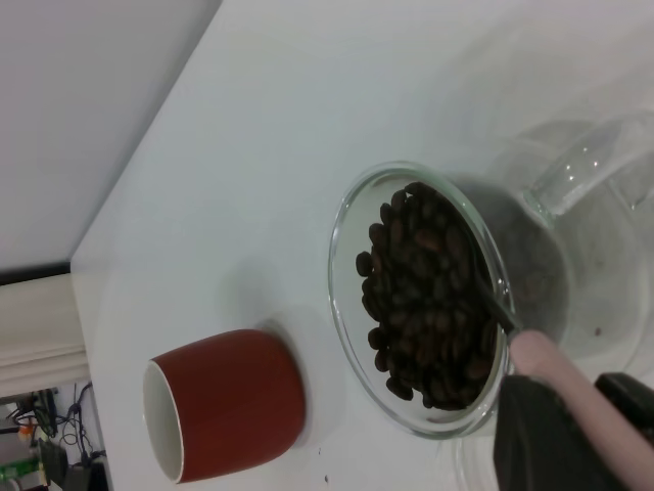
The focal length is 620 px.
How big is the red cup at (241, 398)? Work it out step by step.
True span ≈ 11.2 cm
Edge pixels: (146, 424), (301, 383)
Apparent span = √((301 − 146)² + (424 − 383)²) = 160 px
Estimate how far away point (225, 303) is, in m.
0.507
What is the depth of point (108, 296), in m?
0.821
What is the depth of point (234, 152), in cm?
45.9
